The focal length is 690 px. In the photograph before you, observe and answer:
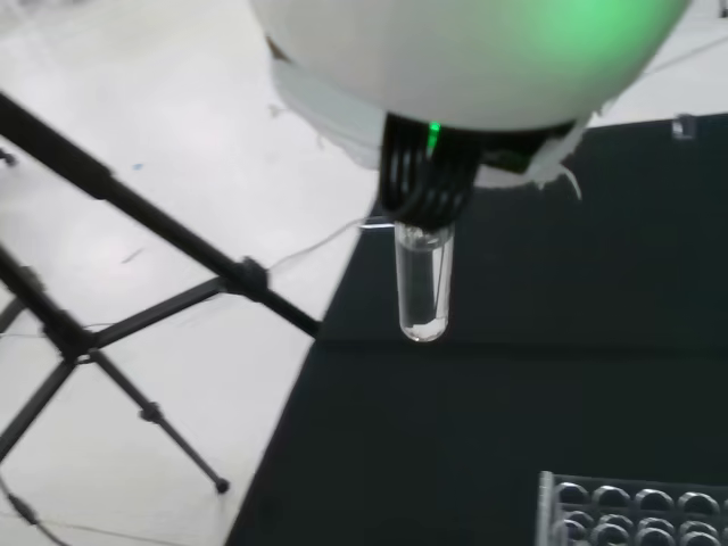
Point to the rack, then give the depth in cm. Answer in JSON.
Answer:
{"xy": [631, 512], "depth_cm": 45.4}

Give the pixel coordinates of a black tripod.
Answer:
(162,309)

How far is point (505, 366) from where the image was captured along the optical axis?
60.1 cm

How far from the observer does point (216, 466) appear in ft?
5.508

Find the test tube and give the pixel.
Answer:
[421, 283]

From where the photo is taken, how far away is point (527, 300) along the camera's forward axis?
25.54 inches

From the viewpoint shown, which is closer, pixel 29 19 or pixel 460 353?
pixel 460 353

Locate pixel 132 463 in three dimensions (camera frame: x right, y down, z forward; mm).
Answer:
(-588, 476, 1755)

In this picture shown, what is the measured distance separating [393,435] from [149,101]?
3.042 meters

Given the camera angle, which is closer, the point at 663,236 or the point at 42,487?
the point at 663,236

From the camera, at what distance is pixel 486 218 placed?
754 mm

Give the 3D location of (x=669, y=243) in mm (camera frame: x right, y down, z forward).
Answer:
(279, -28, 647)

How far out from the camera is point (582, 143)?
801 millimetres

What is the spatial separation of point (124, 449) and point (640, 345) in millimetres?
1540

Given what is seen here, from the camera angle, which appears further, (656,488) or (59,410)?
(59,410)

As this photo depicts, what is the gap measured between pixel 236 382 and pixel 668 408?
1.468 metres

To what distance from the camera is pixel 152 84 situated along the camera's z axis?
3418 millimetres

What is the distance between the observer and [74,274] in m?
2.420

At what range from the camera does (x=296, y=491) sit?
1.876 feet

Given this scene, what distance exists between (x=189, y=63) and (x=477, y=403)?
3.271 metres
